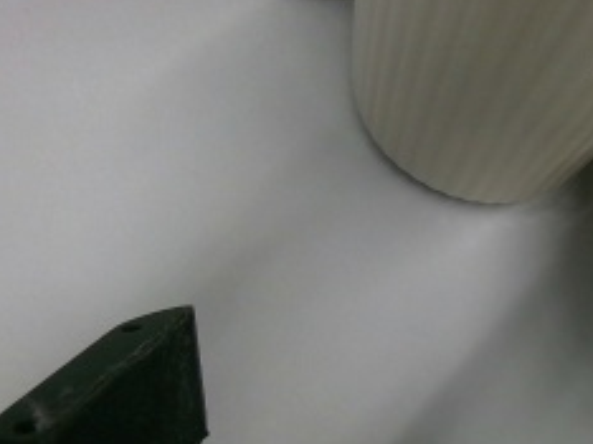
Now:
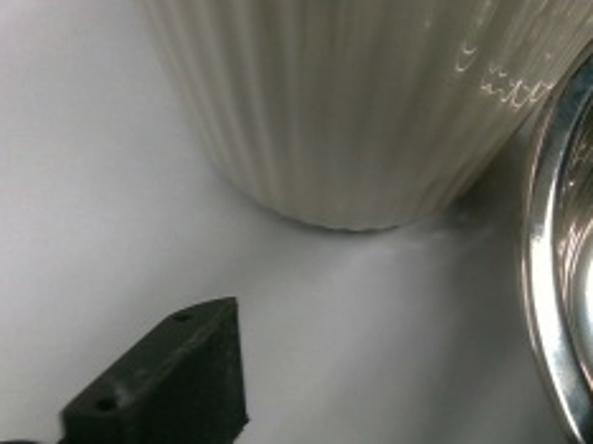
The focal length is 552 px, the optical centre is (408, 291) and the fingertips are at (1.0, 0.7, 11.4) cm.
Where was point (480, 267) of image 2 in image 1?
[581, 243]
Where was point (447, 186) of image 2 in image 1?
[564, 171]
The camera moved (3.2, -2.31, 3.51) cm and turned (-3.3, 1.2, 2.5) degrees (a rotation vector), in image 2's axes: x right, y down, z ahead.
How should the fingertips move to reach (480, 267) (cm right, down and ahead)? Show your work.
Same point in image 1: (581, 243)
Lens distortion: small
Without the rotation = (581, 243) rotated by (3.3, -1.2, -2.5) degrees = (567, 204)
Shift in x = 567 - 480 = 87 px
Pixels from centre = 567 - 408 = 159 px
Depth = (focal length × move right - pixels from centre × move ahead) / shift = (552 × 3.2 - 159 × 3.51) / 87 = (1766.4 - 558.09) / 87 = 1208.31 / 87 = 13.9 cm
Right of the camera = (x - centre x) × depth / focal length = (480 - 408) × 13.9 / 552 = 1.8 cm
Down from the camera = (y - centre y) × depth / focal length = (267 - 291) × 13.9 / 552 = -0.6 cm
Offset = (right, down, depth) - fingertips = (1.8, -0.6, 13.9) - (1.0, 0.7, 11.4) = (0.8, -1.3, 2.5) cm
Between the fingers? no
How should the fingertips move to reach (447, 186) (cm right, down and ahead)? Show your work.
Same point in image 1: (564, 171)
Lens distortion: small
Without the rotation = (564, 171) rotated by (3.3, -1.2, -2.5) degrees = (548, 131)
Shift in x = 548 - 447 = 101 px
Pixels from centre = 548 - 408 = 140 px
Depth = (focal length × move right - pixels from centre × move ahead) / shift = (552 × 3.2 - 140 × 3.51) / 101 = (1766.4 - 491.4) / 101 = 1275 / 101 = 12.6 cm
Right of the camera = (x - centre x) × depth / focal length = (447 - 408) × 12.6 / 552 = 0.9 cm
Down from the camera = (y - centre y) × depth / focal length = (186 - 291) × 12.6 / 552 = -2.4 cm
Offset = (right, down, depth) - fingertips = (0.9, -2.4, 12.6) - (1.0, 0.7, 11.4) = (-0.1, -3.1, 1.2) cm
Between the fingers? no
